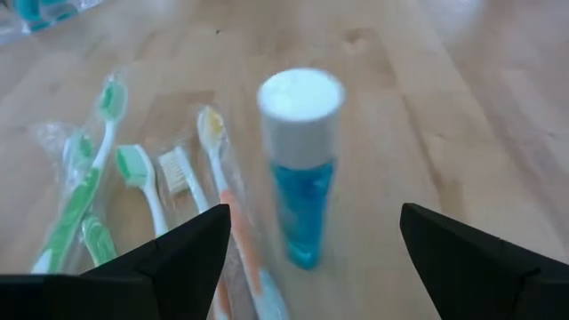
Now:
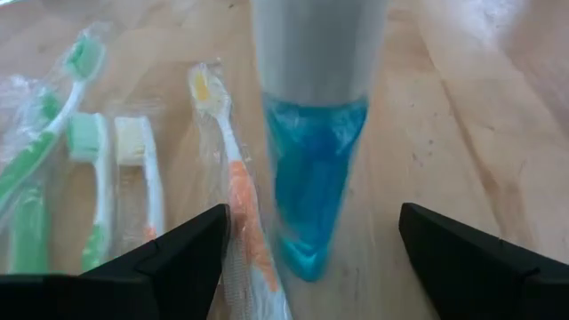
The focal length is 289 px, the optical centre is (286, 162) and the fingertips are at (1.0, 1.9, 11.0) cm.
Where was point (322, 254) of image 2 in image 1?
[315, 252]
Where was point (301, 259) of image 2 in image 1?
[300, 253]
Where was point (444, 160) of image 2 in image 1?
[404, 166]
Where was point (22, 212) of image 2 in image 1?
[91, 236]
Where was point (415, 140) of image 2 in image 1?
[381, 148]
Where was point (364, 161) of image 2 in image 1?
[343, 171]
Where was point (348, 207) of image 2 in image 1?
[334, 210]
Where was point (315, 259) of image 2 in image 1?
[310, 255]
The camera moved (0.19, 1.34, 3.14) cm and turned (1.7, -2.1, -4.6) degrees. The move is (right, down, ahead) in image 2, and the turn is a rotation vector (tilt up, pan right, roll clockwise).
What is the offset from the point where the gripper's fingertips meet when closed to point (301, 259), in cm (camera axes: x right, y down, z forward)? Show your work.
In image 1: (300, 253)
Lens distortion: small
Corrected for the turn = (300, 253) rotated by (-1.7, 2.1, 4.6) degrees = (303, 264)
Parallax in y = 264 - 259 = 5 px, too small to triangulate
Estimated depth ≈ 9.1 cm
Right of the camera = (x - centre x) · depth / focal length = (301 - 286) · 9.1 / 289 = 0.5 cm
Down from the camera = (y - centre y) · depth / focal length = (259 - 162) · 9.1 / 289 = 3.1 cm
Offset = (right, down, depth) - fingertips = (0.5, 3.1, 9.1) - (1.0, 1.9, 11.0) = (-0.5, 1.2, -1.9) cm
Between the fingers? yes
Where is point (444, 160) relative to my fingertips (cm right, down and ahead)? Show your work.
In image 1: (404, 166)
Lens distortion: small
Corrected for the turn = (404, 166) rotated by (-1.7, 2.1, 4.6) degrees = (416, 185)
Parallax in x = 416 - 444 = -28 px
Pixels from centre = 416 - 286 = 130 px
Depth = (focal length · move right - pixels from centre · move ahead) / parallax = (289 · 0.19 - 130 · 3.14) / (-28) = (54.91 - 408.2) / (-28) = -353.29 / (-28) = 12.6 cm
Right of the camera = (x - centre x) · depth / focal length = (444 - 286) · 12.6 / 289 = 6.9 cm
Down from the camera = (y - centre y) · depth / focal length = (160 - 162) · 12.6 / 289 = -0.1 cm
Offset = (right, down, depth) - fingertips = (6.9, -0.1, 12.6) - (1.0, 1.9, 11.0) = (5.9, -2.0, 1.6) cm
Between the fingers? no
